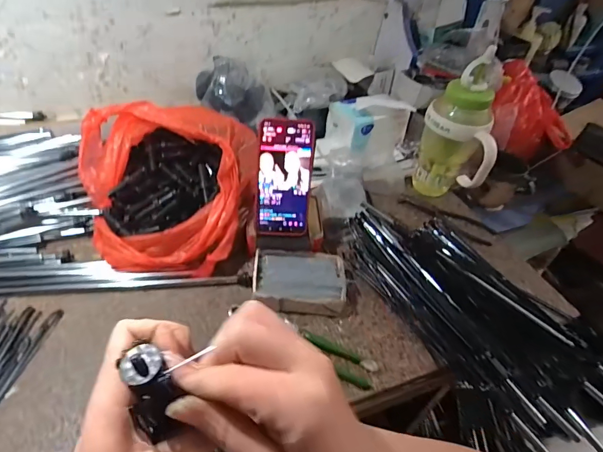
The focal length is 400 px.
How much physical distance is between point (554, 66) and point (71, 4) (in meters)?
1.153

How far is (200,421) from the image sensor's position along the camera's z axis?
18.4 cm

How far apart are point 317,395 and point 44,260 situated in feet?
1.737

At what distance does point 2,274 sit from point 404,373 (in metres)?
0.559

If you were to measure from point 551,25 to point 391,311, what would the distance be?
1005mm

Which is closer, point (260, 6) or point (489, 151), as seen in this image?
point (489, 151)

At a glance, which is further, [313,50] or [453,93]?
[313,50]

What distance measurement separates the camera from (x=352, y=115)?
0.778m

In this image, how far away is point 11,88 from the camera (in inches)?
26.97

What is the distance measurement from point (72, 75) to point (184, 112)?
0.238m

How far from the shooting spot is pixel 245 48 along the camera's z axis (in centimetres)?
81.7

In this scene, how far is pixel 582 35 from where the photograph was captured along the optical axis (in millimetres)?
1123

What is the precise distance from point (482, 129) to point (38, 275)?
28.54 inches

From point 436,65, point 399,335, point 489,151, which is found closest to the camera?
point 399,335

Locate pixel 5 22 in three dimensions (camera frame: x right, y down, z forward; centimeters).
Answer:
(-48.2, -33.2, 62.0)

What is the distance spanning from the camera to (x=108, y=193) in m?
0.587

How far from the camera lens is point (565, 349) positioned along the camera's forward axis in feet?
1.775

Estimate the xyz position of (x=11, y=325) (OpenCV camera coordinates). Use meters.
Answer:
(-0.370, 0.127, 0.485)

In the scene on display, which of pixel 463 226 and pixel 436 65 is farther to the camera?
pixel 436 65

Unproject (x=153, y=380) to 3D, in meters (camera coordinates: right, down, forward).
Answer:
(-0.068, 0.071, 0.180)

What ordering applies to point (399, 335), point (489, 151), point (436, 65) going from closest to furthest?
point (399, 335), point (489, 151), point (436, 65)

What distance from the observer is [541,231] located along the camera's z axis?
1.053m

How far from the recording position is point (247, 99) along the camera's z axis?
0.749 metres
